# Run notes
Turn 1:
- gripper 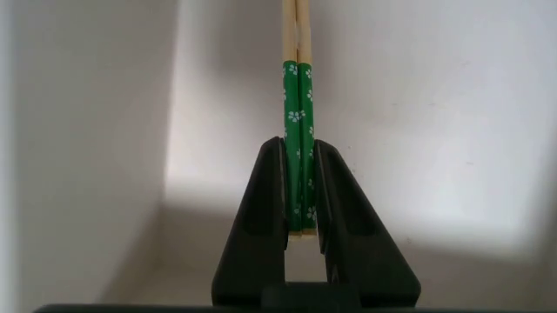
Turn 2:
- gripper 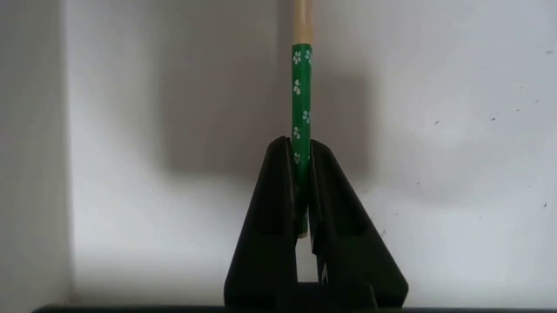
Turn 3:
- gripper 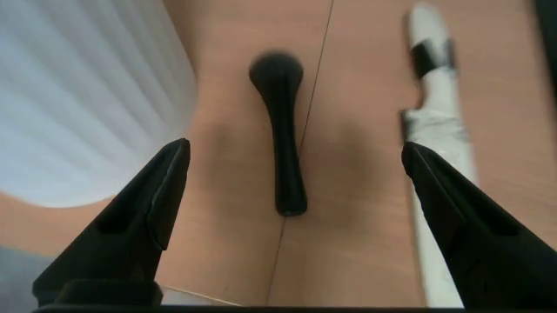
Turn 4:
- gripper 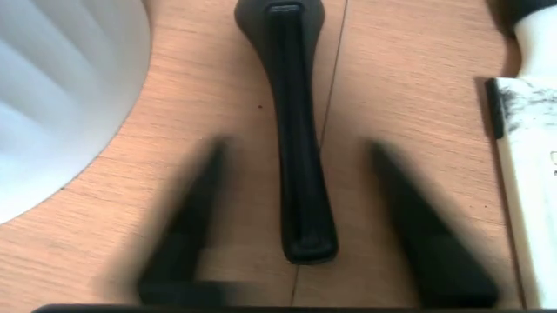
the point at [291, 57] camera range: 113 millimetres
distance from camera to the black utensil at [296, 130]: 107 millimetres
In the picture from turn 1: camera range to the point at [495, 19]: 170 millimetres
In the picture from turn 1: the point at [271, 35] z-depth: 183 millimetres
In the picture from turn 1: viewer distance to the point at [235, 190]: 231 millimetres
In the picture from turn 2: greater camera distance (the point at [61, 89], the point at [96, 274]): the point at [96, 274]
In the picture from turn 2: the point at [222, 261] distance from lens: 150 millimetres
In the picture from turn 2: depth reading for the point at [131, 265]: 151 millimetres
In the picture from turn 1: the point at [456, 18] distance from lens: 172 millimetres
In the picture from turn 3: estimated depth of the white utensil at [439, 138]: 196 millimetres
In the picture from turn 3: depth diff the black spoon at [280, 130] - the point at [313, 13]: -64 millimetres
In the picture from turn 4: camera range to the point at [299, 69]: 112 millimetres
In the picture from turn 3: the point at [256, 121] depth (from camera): 211 millimetres
